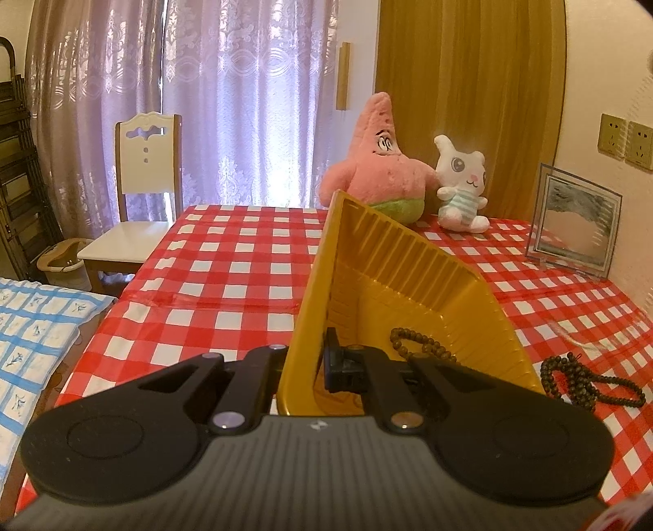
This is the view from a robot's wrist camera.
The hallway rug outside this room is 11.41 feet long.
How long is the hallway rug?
11.41 feet
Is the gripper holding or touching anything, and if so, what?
It seems to be gripping the yellow bin's edge
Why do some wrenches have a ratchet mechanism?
It lets you keep turning a fastener without lifting the wrench off and repositioning it each time.
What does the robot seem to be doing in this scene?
Possibly moving beads into or out of a container
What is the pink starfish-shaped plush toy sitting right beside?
A small white plush toy
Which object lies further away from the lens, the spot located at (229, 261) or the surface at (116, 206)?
surface at (116, 206)
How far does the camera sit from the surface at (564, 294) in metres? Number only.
0.383
